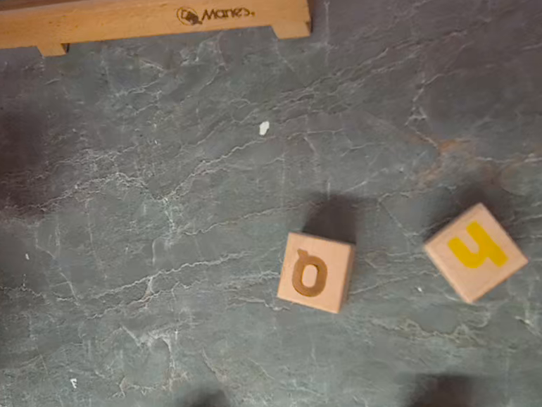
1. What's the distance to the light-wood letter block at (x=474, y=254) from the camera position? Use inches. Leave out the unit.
7.8
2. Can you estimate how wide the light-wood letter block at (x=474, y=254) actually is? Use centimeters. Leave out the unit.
2.9
